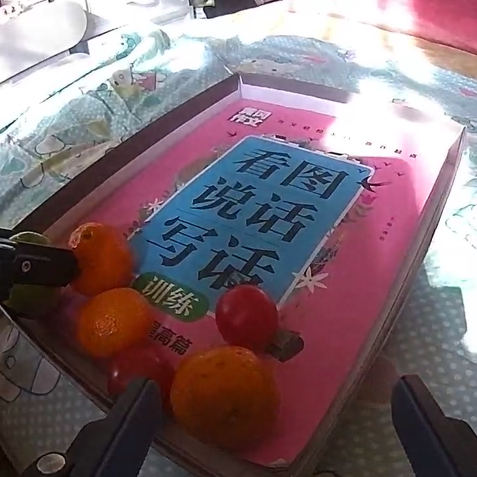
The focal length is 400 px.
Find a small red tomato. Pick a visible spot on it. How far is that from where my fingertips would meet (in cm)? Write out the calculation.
Where the fingertips would meet: pixel (282, 386), depth ≈ 12.9 cm
Small red tomato: pixel (245, 312), depth ≈ 17.5 cm
Forward = object depth - fingertip depth = 17.5 - 12.9 = 4.6 cm
Right of the fingertips ≈ -1.6 cm
Down from the fingertips ≈ -2.0 cm
Straight-line distance = √(forward² + right² + down²) = √(4.6² + (-1.6)² + (-2.0)²) = 5.3 cm
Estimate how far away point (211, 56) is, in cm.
43.2
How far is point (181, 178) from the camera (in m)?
0.28
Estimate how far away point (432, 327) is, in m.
0.20
